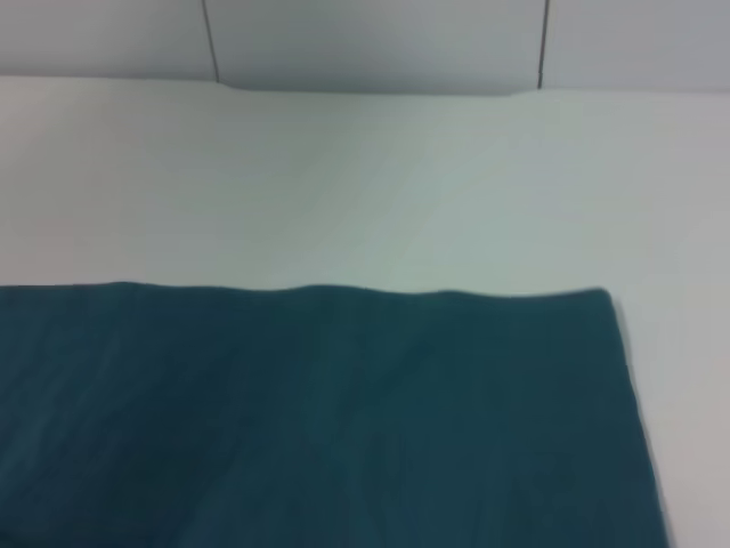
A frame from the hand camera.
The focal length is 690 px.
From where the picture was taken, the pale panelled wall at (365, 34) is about 0.78 meters away.
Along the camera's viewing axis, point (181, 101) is 0.82 meters out.
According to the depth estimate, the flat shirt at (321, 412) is 0.41 meters from the camera.
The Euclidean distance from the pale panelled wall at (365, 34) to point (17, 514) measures 0.60 meters.
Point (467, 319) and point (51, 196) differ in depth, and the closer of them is point (467, 319).
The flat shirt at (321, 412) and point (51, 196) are 0.40 meters apart.
